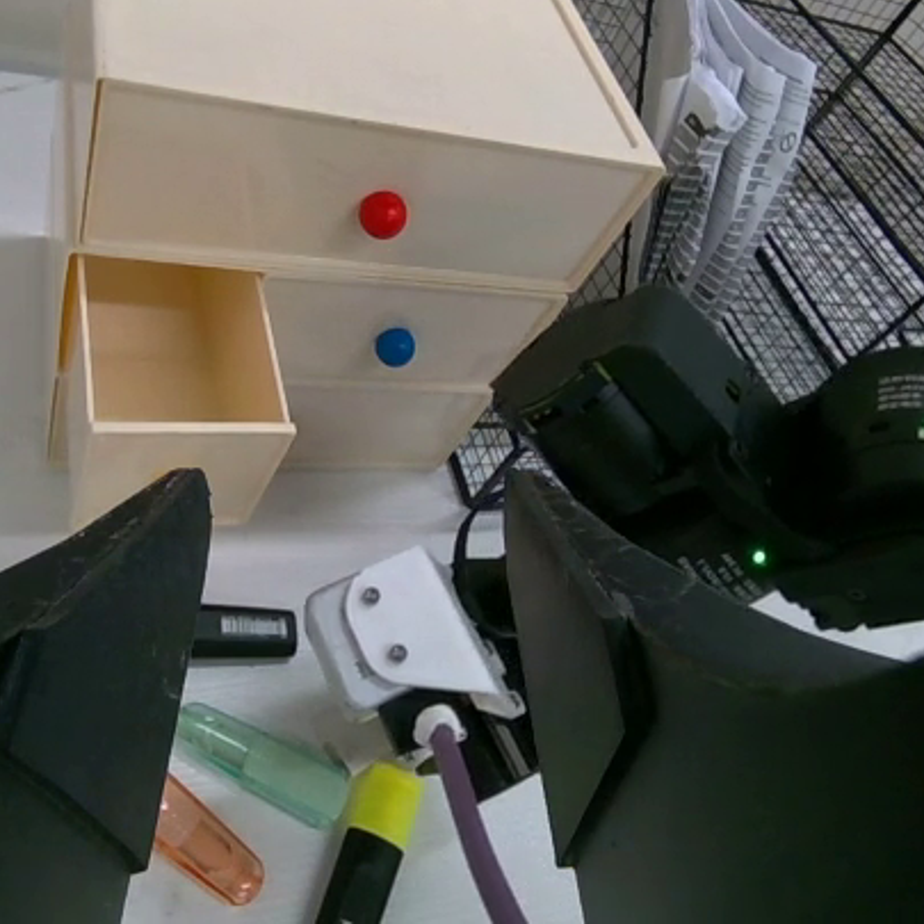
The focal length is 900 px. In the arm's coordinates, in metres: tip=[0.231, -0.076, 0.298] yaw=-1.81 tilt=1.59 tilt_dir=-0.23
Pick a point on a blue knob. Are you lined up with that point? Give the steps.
Blue knob: at (395, 343)
Where the gripper would land if lowered straight down: (127, 869)
Offset right in the image: about 0.073 m
Offset up in the image: about 0.203 m
Image right, in the arm's axes = (cos(yaw), sin(yaw)) = (cos(-1.81), sin(-1.81)) = (-0.237, -0.972)
Image up, in the arm's axes = (-sin(yaw), cos(yaw)) = (0.972, -0.237)
Move = offset right * image right + offset up * image up = 0.073 * (-0.237, -0.972) + 0.203 * (0.972, -0.237) = (0.180, -0.119) m
New position = tip + move = (0.231, -0.076) + (0.180, -0.119) = (0.411, -0.195) m
Length of the move = sqrt(0.180^2 + (-0.119)^2) = 0.216 m
Lined up (within 0.02 m)? 0.216 >= 0.02, so no
